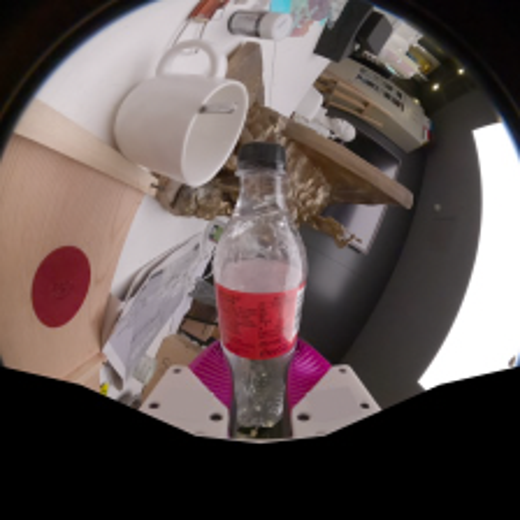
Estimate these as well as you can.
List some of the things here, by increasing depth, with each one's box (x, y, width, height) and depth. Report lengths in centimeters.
- white mug: [114, 39, 134, 149], 8.7 cm
- crumpled brown paper: [158, 104, 202, 144], 38.9 cm
- white printed paper: [104, 221, 114, 160], 39.4 cm
- cardboard box: [142, 334, 60, 68], 63.6 cm

